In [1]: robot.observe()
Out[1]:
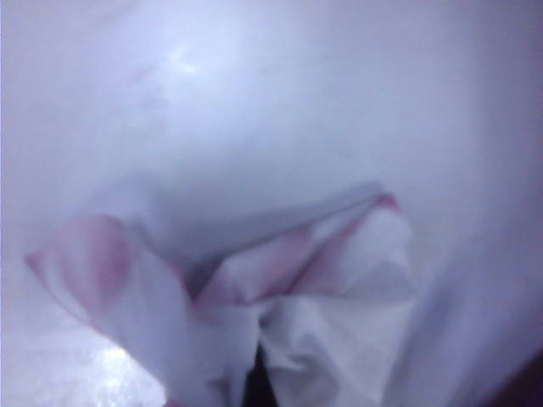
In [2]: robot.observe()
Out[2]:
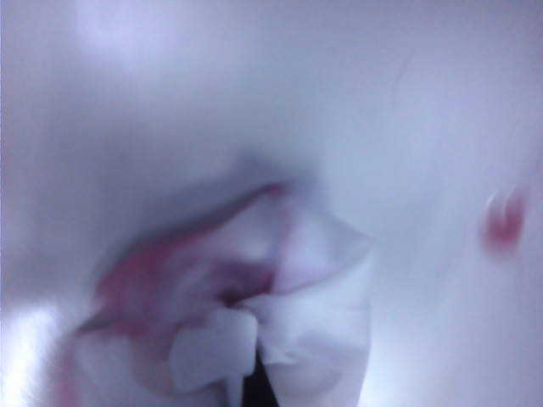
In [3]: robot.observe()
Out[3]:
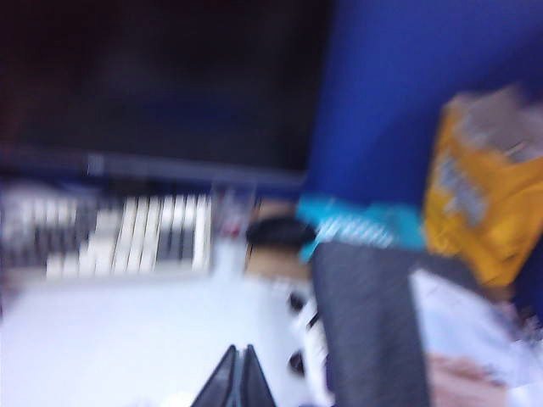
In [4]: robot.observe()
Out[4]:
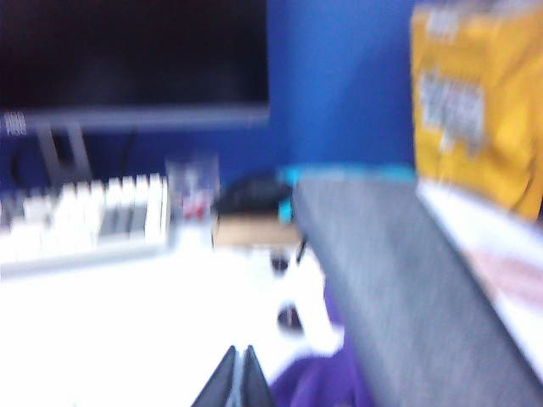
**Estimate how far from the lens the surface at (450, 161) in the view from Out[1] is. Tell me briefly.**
10.0cm or so.

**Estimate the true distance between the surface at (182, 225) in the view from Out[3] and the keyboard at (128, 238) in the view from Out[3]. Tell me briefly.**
My estimate is 9.0cm.

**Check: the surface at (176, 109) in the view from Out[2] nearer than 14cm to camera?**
Yes.

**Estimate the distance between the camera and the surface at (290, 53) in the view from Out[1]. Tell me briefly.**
It's about 9.5cm away.

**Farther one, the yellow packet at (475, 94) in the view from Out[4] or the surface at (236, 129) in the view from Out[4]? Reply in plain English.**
The surface at (236, 129) in the view from Out[4], by depth.

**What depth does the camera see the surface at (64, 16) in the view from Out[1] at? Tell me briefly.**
Its depth is about 9.1cm.

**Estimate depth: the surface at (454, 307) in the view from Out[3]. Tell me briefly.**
I'd estimate 52.0cm.

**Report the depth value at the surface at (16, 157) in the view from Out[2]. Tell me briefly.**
Roughly 8.6cm.

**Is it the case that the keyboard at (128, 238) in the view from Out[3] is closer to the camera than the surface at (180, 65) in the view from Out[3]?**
No.

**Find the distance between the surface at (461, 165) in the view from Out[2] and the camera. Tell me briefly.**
Approximately 11.0cm.

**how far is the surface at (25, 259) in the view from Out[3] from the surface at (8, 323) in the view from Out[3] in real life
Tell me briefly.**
About 10.4cm, straight-line.

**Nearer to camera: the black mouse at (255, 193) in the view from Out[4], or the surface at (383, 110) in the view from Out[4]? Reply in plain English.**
Going with the black mouse at (255, 193) in the view from Out[4].

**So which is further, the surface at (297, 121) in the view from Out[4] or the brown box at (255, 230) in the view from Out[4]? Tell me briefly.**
the surface at (297, 121) in the view from Out[4]

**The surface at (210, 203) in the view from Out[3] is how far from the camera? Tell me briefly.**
Depth: 70.2cm.

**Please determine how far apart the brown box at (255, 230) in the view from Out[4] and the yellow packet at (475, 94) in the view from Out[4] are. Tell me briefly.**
I get 32.0cm.

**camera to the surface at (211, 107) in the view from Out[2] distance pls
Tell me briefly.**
Maybe 9.2cm.

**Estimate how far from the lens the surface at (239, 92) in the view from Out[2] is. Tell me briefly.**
Its depth is about 9.3cm.

